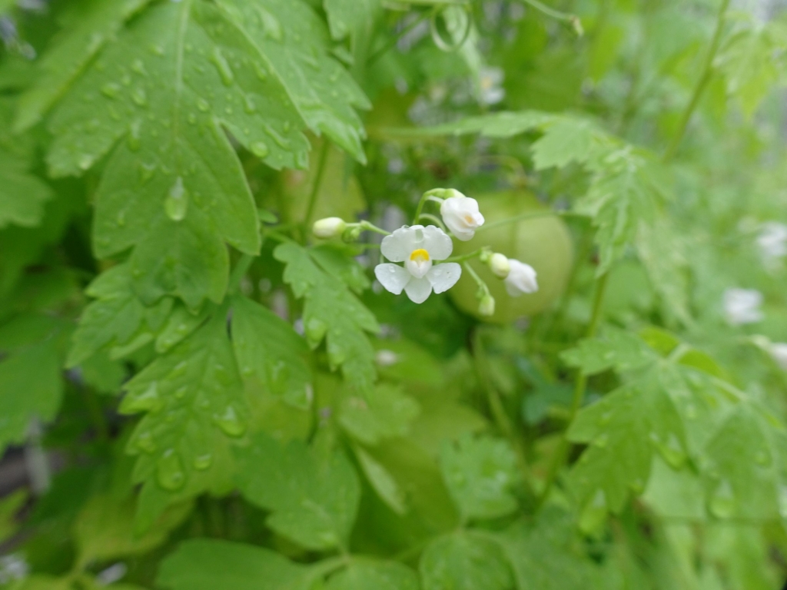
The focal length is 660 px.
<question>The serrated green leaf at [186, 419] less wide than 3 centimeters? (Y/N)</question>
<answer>Y.</answer>
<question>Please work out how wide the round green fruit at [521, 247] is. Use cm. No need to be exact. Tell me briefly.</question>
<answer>About 2 centimeters across.</answer>
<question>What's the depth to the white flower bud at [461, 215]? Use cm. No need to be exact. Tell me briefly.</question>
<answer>Maybe 7 centimeters.</answer>
